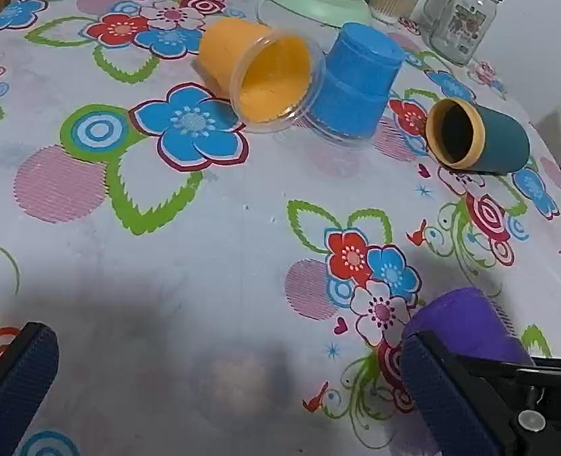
[request] Give me the range from the camera to the cup at pixel (467, 323). [inches] Roughly is fine.
[reply] 7
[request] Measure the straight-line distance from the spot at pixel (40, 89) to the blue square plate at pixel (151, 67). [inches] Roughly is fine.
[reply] Not in this picture.
[request] Range to the spot at pixel (547, 265) (inches)? Roughly is fine.
[reply] 13
[request] What's the range from the camera to the spot at pixel (330, 149) (inches)? Roughly is fine.
[reply] 12
